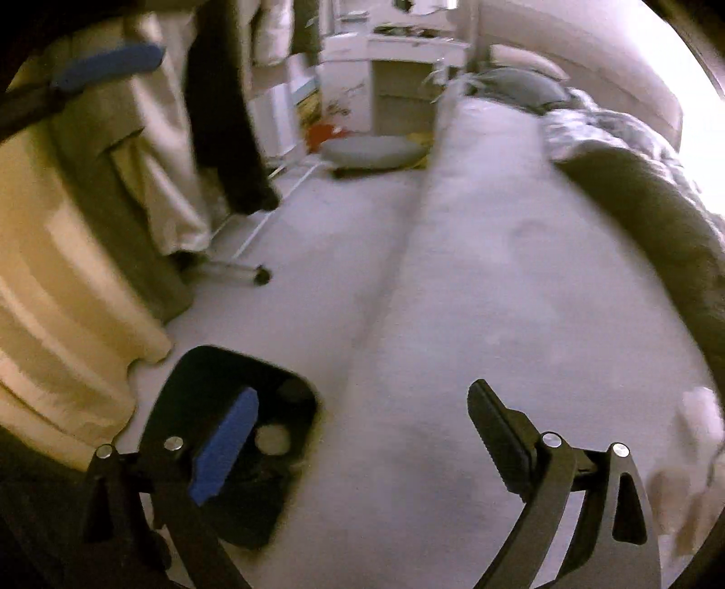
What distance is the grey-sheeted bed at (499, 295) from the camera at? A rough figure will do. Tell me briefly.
It's about 17 centimeters away.

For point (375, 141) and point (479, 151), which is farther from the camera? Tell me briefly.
That would be point (375, 141).

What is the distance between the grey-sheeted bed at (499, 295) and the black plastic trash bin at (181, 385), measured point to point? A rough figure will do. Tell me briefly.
Around 38 centimeters.

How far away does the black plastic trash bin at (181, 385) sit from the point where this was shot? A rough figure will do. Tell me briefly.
About 30 centimeters from the camera.

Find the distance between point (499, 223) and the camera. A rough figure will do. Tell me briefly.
About 23 centimeters from the camera.

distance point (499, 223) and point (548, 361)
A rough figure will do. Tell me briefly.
Looks like 14 centimeters.

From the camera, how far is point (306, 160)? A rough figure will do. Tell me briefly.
That's 118 centimeters.

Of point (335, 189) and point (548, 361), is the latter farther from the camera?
nope

